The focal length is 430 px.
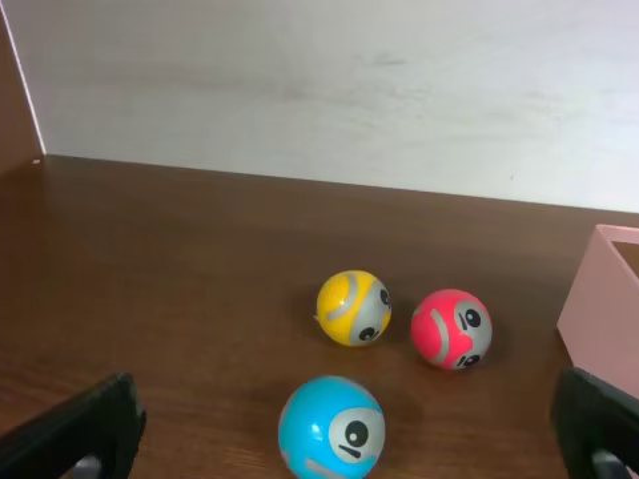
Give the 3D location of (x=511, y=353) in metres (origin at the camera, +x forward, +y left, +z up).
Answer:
(0.341, -0.157, -0.093)

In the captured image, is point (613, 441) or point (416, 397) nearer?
point (613, 441)

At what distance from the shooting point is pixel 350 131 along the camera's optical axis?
61.5cm

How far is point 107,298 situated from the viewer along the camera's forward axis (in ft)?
1.33

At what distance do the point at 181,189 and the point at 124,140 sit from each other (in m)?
0.16

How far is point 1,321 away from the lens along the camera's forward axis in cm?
37.9

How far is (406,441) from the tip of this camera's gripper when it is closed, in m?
0.21

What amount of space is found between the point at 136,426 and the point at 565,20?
0.60 meters

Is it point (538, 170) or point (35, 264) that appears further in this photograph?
point (538, 170)

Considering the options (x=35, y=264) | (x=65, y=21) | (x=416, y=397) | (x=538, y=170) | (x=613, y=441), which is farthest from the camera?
(x=65, y=21)

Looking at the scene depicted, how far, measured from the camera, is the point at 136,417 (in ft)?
0.32

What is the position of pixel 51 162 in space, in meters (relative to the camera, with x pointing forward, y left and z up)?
(0.702, 0.416, 0.119)

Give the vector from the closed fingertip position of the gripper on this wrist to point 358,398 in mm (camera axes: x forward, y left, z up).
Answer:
(136, -15, -52)

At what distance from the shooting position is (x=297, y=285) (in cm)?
42.4

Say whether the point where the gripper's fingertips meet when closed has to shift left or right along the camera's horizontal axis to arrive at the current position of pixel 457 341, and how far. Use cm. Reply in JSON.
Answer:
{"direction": "right", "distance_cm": 9.1}

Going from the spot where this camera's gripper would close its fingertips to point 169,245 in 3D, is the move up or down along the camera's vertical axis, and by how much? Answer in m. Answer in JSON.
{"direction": "up", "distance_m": 0.027}

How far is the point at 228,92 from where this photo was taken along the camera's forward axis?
0.63 m

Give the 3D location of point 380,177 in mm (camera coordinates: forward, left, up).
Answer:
(639, -91, 92)

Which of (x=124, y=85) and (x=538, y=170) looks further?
(x=124, y=85)

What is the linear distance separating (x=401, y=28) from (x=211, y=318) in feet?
1.38

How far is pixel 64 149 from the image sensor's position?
0.73 meters

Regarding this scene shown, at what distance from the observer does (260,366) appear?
332mm

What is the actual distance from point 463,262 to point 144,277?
1.077ft

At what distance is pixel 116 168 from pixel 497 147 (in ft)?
1.87

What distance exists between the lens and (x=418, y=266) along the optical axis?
454 millimetres

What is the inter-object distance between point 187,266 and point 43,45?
0.45m

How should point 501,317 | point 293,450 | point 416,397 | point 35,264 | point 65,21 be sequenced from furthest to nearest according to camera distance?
point 65,21 > point 35,264 > point 501,317 > point 416,397 > point 293,450
